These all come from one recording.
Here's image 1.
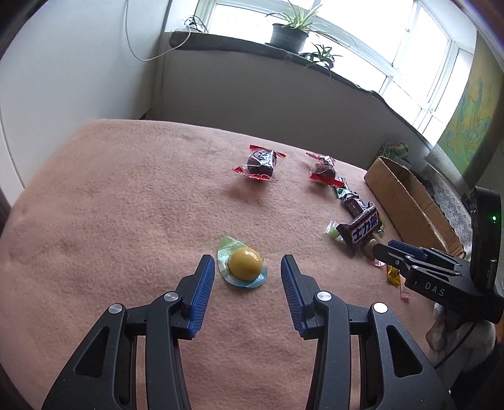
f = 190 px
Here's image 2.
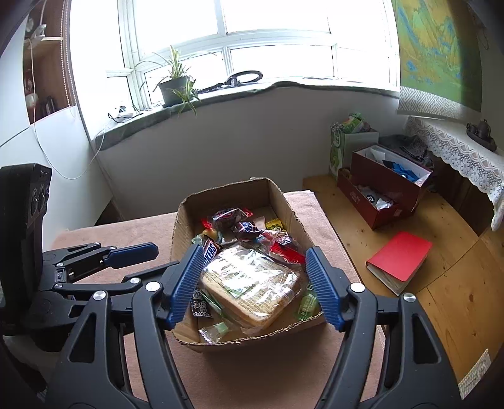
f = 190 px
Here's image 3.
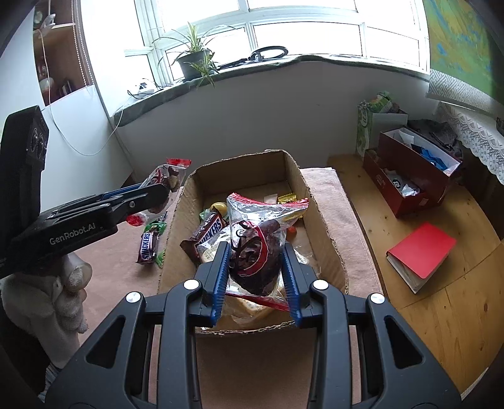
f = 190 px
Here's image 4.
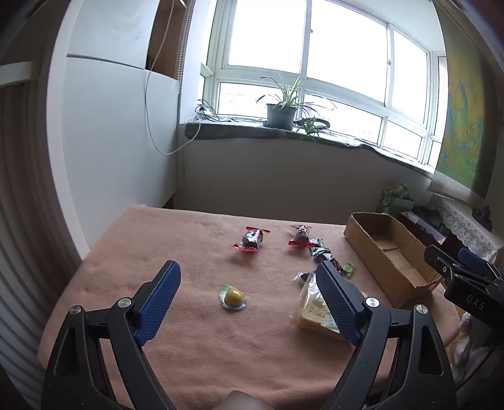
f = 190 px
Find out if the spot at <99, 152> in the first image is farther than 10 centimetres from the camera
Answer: Yes.
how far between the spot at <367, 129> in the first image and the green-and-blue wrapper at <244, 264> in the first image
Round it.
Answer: 94 centimetres.
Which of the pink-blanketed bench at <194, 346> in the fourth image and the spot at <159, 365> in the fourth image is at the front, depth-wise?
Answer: The spot at <159, 365> in the fourth image.
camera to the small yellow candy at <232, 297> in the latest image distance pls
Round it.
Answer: 26 centimetres.
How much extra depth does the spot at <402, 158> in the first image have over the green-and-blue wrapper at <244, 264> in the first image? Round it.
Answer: 61 centimetres.
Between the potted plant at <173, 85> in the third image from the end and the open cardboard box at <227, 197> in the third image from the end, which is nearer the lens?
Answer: The open cardboard box.
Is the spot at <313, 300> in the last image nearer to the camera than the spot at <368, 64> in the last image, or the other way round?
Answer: The spot at <313, 300> in the last image.
